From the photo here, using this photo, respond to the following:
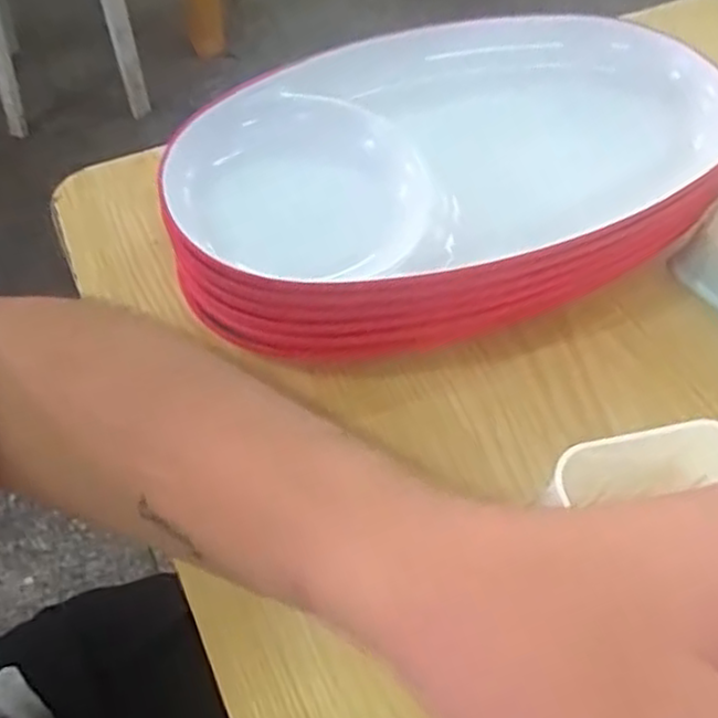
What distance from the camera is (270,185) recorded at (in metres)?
0.444

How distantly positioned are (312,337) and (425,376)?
80 mm

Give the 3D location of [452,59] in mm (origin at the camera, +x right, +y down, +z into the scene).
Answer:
(56, -182, 479)

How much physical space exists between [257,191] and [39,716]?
13.72 inches

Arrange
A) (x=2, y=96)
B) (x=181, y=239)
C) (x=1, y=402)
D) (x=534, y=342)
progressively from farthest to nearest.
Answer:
(x=2, y=96), (x=534, y=342), (x=181, y=239), (x=1, y=402)

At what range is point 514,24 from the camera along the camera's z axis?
489mm

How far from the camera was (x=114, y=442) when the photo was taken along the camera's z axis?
0.826 ft

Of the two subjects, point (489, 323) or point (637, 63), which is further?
point (637, 63)

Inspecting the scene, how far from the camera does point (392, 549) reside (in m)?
0.178

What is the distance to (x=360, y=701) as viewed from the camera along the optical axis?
1.155 ft

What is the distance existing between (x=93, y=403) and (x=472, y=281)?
201mm

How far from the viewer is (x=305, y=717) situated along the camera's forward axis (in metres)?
0.350

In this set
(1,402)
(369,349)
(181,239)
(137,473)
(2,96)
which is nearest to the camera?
(137,473)

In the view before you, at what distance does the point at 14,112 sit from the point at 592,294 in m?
1.468

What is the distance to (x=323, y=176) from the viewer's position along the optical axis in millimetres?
452

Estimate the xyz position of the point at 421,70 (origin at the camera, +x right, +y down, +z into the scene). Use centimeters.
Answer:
(3.7, -17.3, 47.1)

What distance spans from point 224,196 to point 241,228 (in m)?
0.023

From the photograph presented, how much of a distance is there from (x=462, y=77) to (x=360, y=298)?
184mm

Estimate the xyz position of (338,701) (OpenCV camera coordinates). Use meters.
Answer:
(-0.010, 0.150, 0.352)

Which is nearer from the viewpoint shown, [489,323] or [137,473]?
[137,473]

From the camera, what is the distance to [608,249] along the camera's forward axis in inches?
16.46

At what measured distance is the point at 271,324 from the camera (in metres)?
0.393
